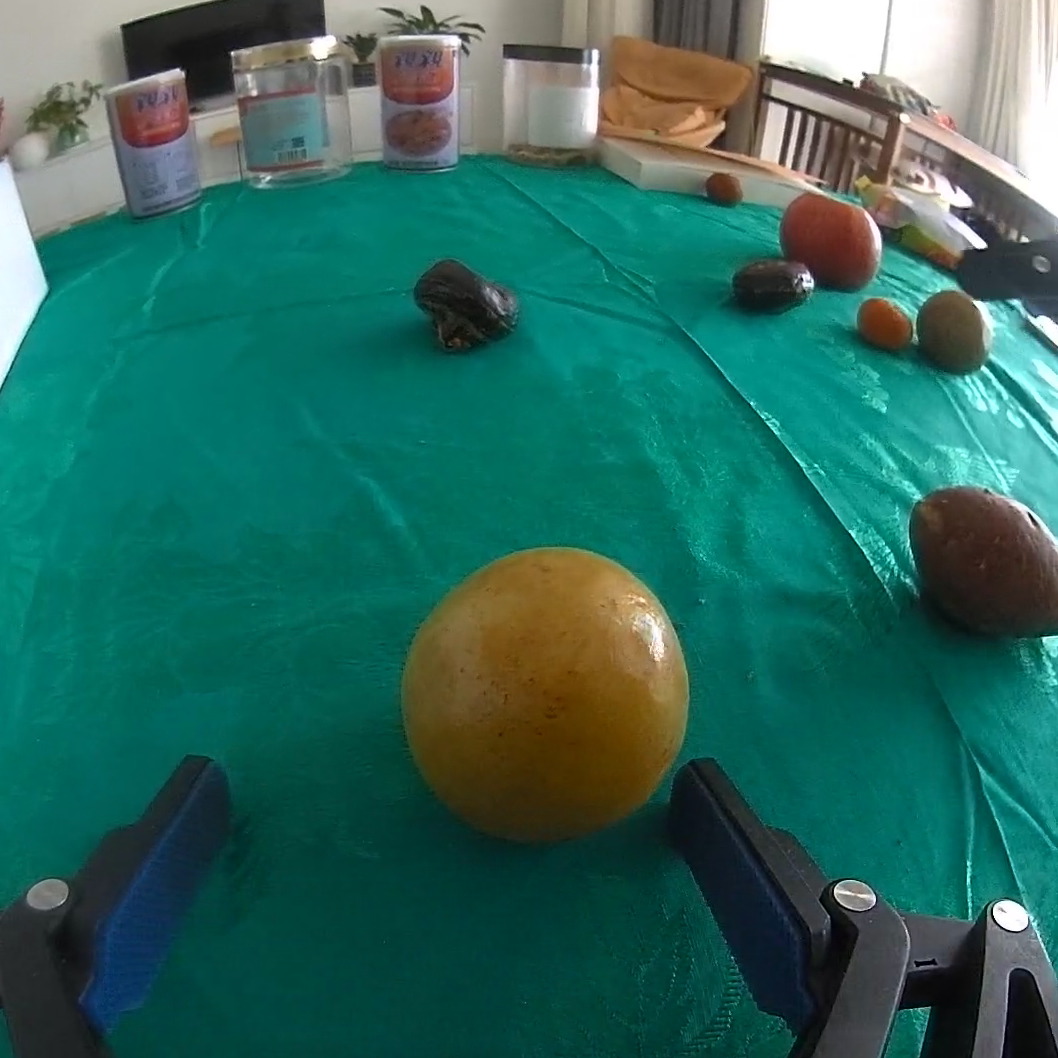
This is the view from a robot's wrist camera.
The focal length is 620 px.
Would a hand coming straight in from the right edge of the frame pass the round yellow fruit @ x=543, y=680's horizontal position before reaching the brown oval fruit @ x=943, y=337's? no
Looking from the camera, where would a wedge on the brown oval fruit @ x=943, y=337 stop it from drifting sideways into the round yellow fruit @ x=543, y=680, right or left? left
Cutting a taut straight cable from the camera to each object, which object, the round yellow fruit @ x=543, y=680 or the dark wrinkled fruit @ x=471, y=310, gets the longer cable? the dark wrinkled fruit
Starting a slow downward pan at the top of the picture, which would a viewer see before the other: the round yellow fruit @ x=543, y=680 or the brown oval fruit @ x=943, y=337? the brown oval fruit
